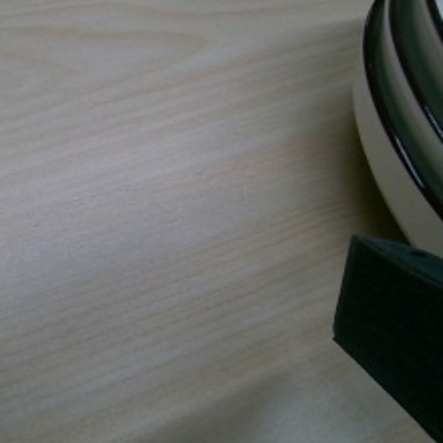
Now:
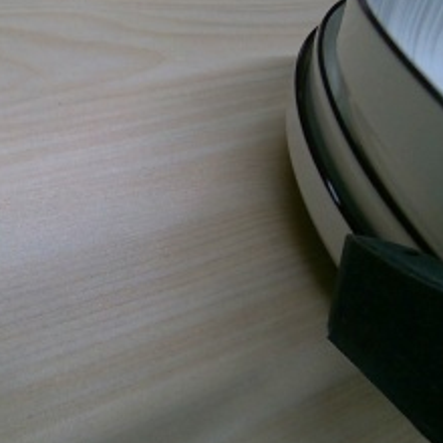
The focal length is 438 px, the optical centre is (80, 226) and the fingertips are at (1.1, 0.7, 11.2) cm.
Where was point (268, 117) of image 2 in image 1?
[331, 96]
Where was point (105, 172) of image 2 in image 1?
[150, 174]
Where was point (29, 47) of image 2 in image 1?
[60, 45]
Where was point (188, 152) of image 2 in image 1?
[241, 143]
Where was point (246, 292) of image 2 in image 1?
[318, 300]
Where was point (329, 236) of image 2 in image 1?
[412, 227]
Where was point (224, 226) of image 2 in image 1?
[288, 225]
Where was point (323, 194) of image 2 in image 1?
[403, 179]
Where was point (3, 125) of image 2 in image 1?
[37, 133]
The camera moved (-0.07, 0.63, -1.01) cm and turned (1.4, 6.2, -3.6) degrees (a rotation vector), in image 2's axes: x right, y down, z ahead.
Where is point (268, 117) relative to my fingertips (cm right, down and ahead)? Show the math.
Match in image 1: (331, 96)
Lens distortion: small, but the shift is too small to rely on once the turn is undone
Estimated depth ≈ 18.0 cm
Right of the camera = (x − centre x) × depth ÷ focal length = (268 − 80) × 18.0 ÷ 438 = 7.7 cm
Down from the camera = (y − centre y) × depth ÷ focal length = (117 − 226) × 18.0 ÷ 438 = -4.5 cm
Offset = (right, down, depth) − fingertips = (7.7, -4.5, 18.0) − (1.1, 0.7, 11.2) = (6.6, -5.2, 6.8) cm
Is that point where the fingertips would close? no
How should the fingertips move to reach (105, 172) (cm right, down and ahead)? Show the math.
Match in image 1: (150, 174)
Lens distortion: small
Without the rotation = (150, 174) rotated by (-1.4, -6.2, 3.6) degrees = (105, 188)
Disparity in y = 188 − 172 = 16 px
Pixels from centre = 188 − 226 = -38 px
Depth = (focal length × move down − pixels from centre × move ahead) ÷ disparity = (438 × 0.63 − (-38) × (-1.01)) ÷ 16 = (275.94 − 38.38) ÷ 16 = 237.56 ÷ 16 = 14.8 cm
Right of the camera = (x − centre x) × depth ÷ focal length = (105 − 80) × 14.8 ÷ 438 = 0.8 cm
Down from the camera = (y − centre y) × depth ÷ focal length = (172 − 226) × 14.8 ÷ 438 = -1.8 cm
Offset = (right, down, depth) − fingertips = (0.8, -1.8, 14.8) − (1.1, 0.7, 11.2) = (-0.3, -2.5, 3.6) cm
Is that point where the fingertips would close? no
